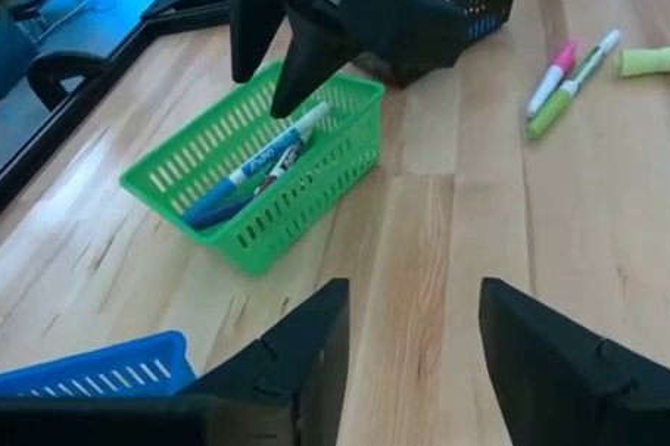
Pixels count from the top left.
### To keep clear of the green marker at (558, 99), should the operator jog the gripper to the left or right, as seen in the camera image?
left

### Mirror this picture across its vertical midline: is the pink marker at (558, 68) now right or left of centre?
left

